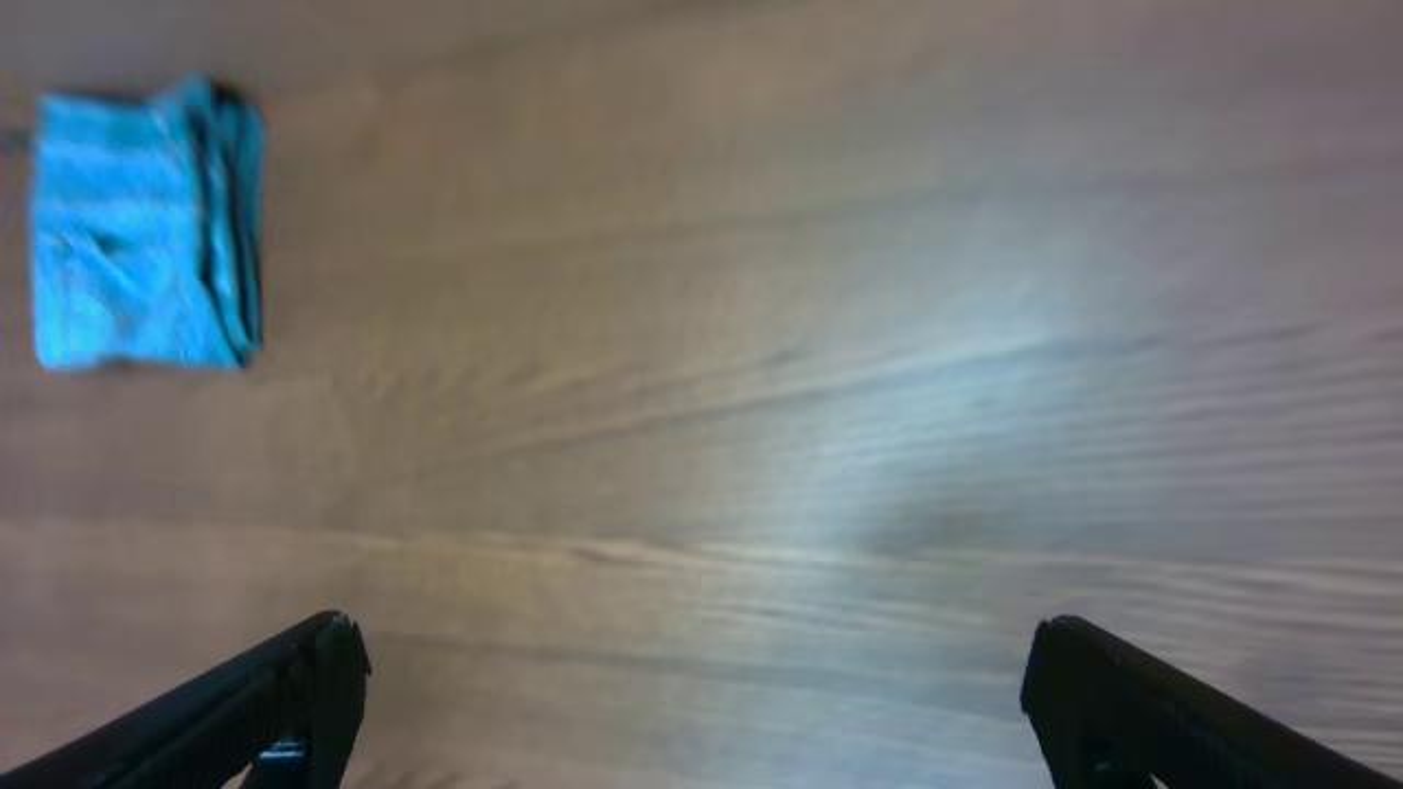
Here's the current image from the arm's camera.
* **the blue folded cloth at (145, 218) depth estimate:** 59 centimeters
